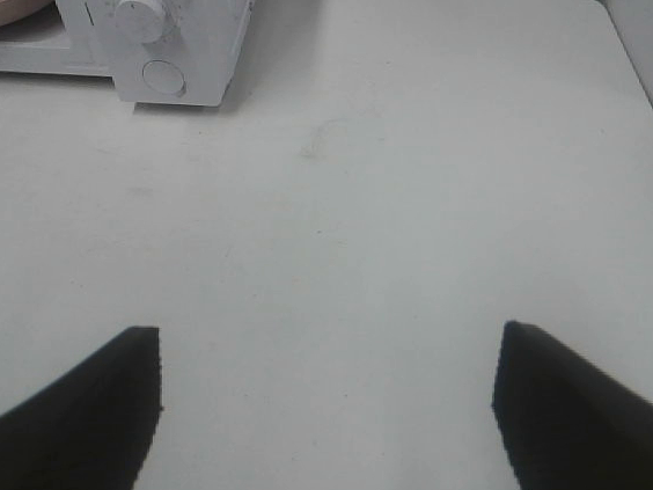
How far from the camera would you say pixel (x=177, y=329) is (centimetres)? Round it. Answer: The camera is 40 cm from pixel (x=177, y=329).
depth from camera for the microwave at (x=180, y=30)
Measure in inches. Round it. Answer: 18 in from the camera.
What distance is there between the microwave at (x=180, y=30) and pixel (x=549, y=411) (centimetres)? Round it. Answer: That's roughly 43 cm.
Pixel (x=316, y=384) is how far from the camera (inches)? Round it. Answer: The camera is 15 in from pixel (x=316, y=384).
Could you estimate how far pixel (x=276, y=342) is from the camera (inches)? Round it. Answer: Its depth is about 15 in.
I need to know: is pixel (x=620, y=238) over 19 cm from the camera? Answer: yes
